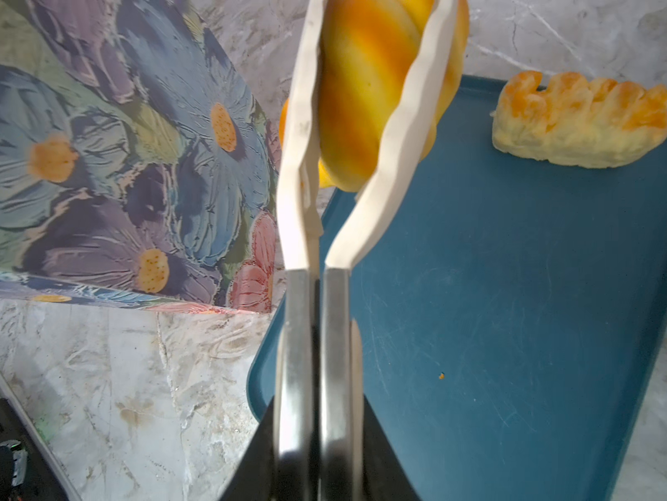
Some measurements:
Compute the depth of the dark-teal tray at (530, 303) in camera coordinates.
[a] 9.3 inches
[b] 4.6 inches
[a]
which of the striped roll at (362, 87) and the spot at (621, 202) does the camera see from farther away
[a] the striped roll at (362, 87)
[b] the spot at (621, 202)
[b]
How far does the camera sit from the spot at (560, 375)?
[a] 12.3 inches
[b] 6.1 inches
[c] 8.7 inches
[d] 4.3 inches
[c]
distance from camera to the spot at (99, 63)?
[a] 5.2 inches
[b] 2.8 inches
[a]
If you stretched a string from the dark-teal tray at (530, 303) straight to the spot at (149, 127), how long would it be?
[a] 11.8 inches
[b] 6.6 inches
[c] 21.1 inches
[a]
